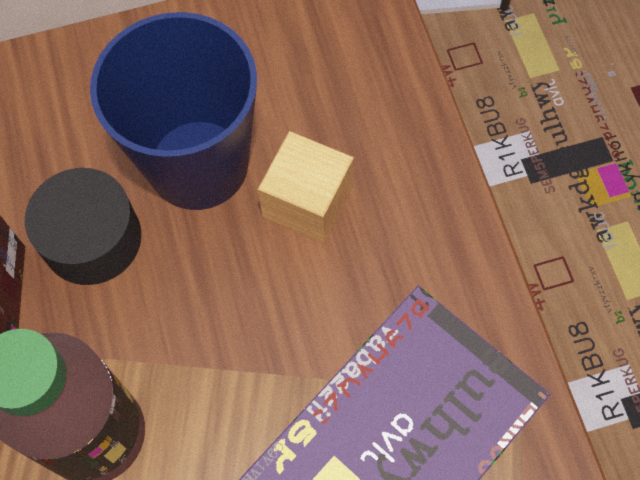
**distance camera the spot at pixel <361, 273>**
Measured from the camera, the spot at pixel <361, 273> is 0.495m away.

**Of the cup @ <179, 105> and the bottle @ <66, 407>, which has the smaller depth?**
From the camera's viewpoint, the closer of the cup @ <179, 105> and the bottle @ <66, 407> is the bottle.

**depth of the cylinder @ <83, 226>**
From the viewpoint of this photo, the cylinder @ <83, 226> is 0.475m away.

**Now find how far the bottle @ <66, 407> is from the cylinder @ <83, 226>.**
The Euclidean distance from the cylinder @ <83, 226> to the bottle @ <66, 407> measures 0.128m.

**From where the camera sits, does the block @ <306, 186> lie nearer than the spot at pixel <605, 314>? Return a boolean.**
true

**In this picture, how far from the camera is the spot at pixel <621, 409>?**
The camera sees the spot at pixel <621, 409> at a depth of 1.322m.

